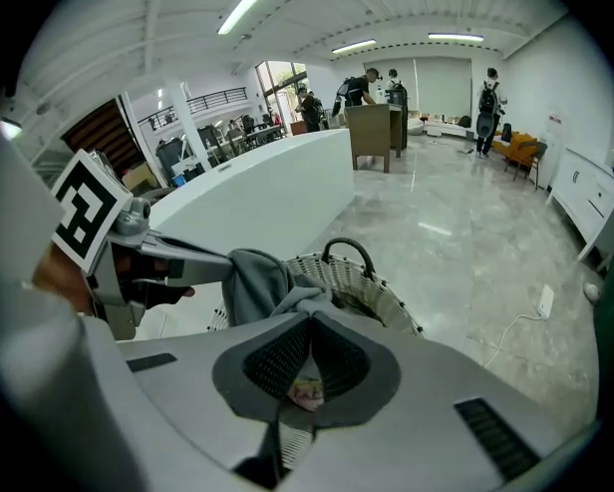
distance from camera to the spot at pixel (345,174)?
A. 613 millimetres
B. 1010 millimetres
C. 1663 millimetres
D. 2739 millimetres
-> B.
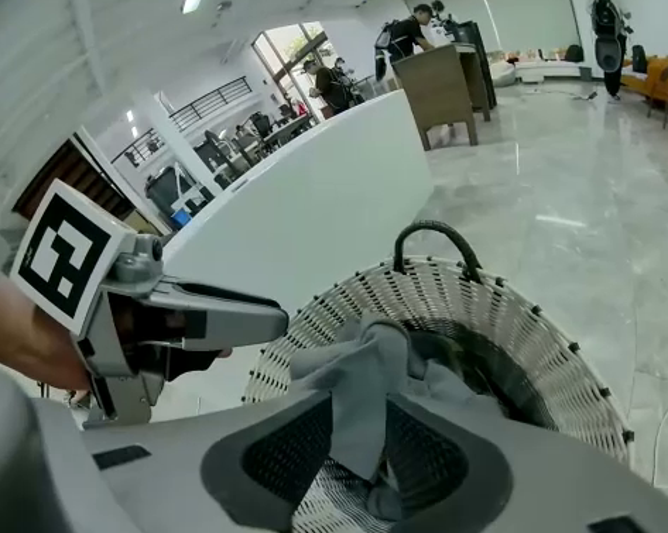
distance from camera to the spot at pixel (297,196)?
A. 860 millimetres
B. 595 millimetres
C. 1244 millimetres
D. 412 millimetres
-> B.
